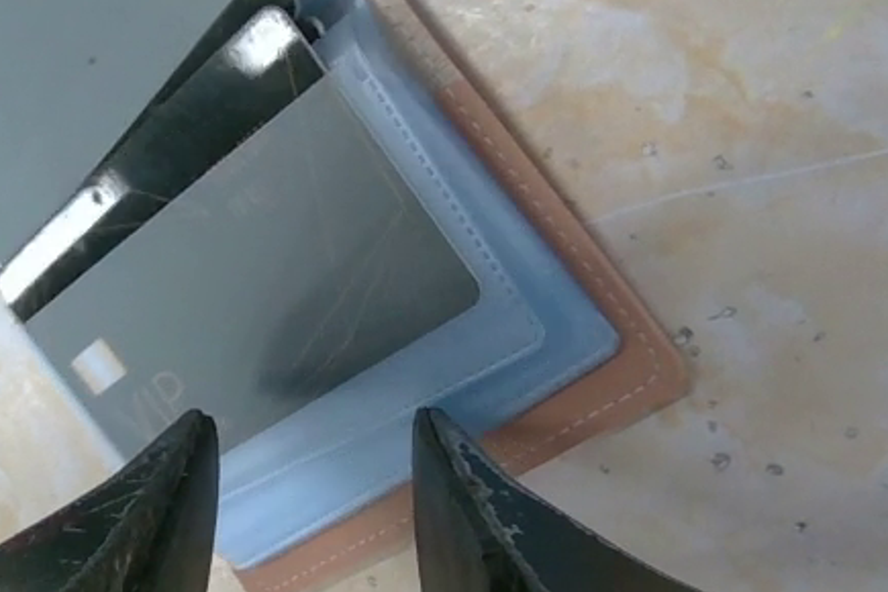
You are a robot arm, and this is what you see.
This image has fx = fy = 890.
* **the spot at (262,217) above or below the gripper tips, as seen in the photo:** above
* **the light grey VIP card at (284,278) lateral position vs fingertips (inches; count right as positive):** -0.2
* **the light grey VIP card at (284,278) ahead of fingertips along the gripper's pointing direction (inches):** 0.7
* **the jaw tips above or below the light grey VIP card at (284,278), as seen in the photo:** below
